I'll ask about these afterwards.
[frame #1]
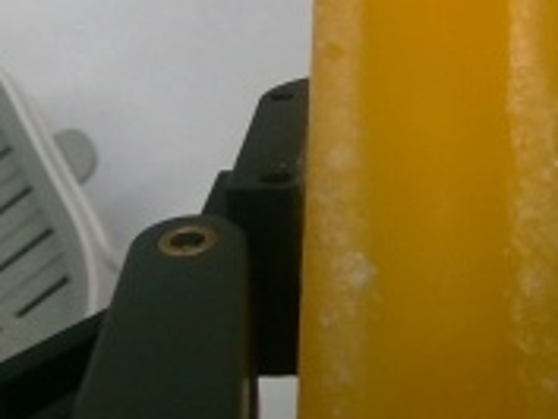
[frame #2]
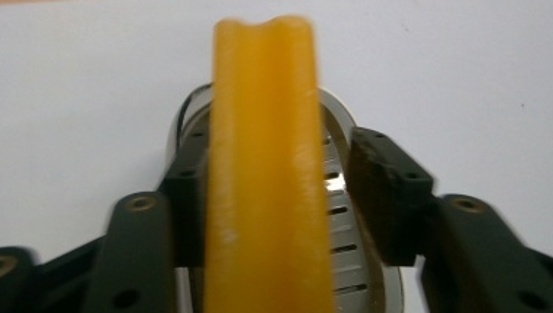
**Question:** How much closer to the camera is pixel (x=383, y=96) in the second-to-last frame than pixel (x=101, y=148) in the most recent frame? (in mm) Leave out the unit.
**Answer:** 88

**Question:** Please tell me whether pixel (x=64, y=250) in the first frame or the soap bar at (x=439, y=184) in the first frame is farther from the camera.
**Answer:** pixel (x=64, y=250) in the first frame

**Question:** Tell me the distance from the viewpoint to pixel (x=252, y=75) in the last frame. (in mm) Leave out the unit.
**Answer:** 90

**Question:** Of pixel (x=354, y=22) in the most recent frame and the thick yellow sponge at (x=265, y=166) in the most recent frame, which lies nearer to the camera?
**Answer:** thick yellow sponge at (x=265, y=166) in the most recent frame

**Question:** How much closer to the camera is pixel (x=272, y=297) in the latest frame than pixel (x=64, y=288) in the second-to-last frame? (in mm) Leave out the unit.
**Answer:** 151

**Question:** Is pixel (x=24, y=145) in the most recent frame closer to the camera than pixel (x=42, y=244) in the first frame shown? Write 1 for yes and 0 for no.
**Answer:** 1

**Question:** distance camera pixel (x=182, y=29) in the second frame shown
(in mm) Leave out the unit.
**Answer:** 198

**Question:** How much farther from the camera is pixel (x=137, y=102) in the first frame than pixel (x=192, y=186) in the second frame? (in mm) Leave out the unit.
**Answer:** 205

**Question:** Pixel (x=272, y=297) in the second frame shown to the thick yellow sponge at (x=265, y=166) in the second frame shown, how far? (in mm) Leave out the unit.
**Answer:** 31

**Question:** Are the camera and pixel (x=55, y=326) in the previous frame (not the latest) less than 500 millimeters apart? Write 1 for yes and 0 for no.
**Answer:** 1

